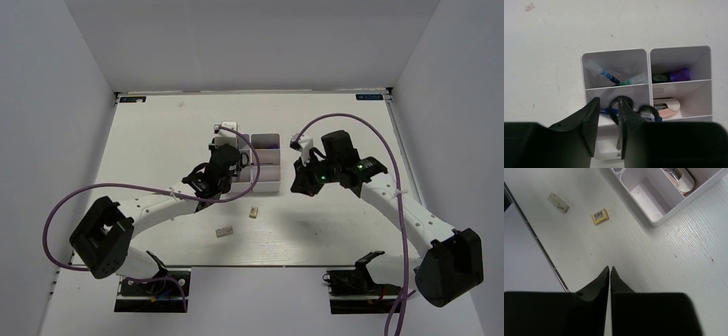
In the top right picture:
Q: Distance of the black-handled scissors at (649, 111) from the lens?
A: ~20.0 cm
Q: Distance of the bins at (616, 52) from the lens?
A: ~19.7 cm
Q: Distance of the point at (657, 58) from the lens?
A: ~21.9 cm
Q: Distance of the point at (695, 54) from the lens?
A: ~21.9 cm
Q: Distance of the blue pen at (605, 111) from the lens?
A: ~27.6 cm
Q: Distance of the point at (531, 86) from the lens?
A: ~31.6 cm
